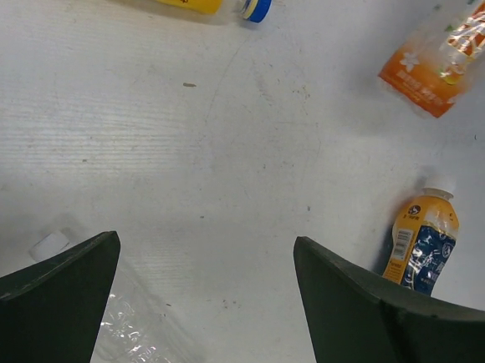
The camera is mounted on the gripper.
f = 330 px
Is the fingertip distance to the blue-labelled bottle located at (420, 242) shorter than 20 centimeters?
Answer:
no
